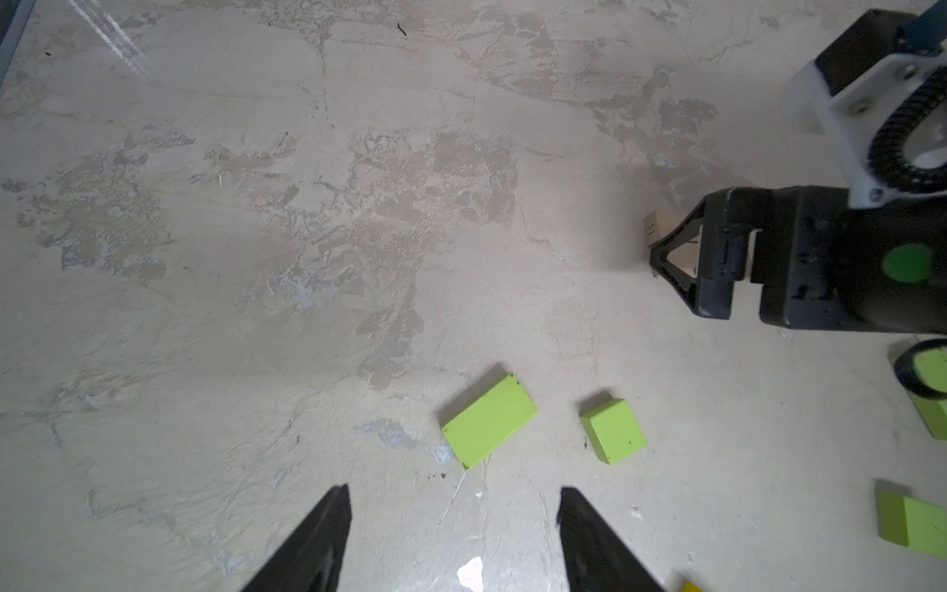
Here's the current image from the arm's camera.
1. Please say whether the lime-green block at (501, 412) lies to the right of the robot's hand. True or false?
True
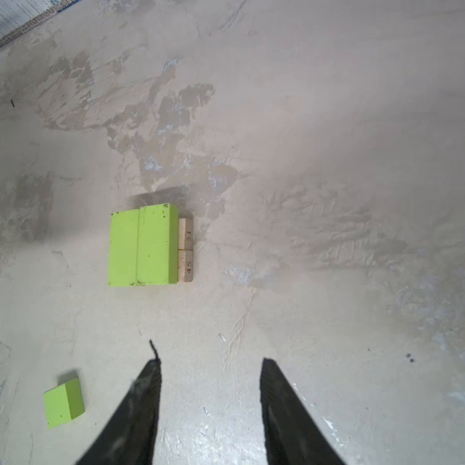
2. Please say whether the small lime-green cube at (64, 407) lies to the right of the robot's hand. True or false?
False
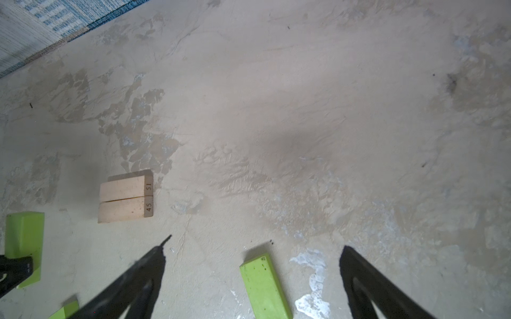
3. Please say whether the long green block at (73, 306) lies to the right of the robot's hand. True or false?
False
